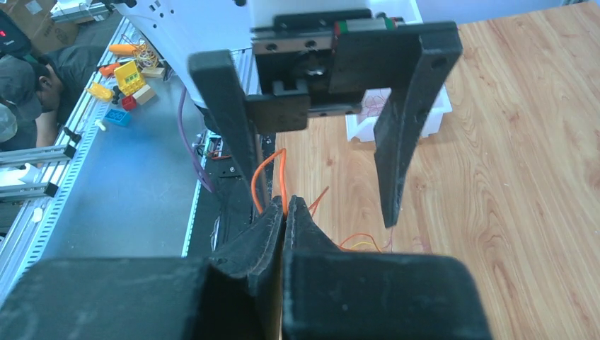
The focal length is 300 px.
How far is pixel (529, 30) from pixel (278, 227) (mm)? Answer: 819 mm
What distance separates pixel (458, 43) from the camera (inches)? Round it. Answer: 6 in
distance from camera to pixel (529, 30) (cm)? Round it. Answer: 65 cm
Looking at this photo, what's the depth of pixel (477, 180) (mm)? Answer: 515 mm
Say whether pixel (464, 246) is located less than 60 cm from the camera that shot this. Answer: Yes
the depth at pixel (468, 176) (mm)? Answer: 523 mm
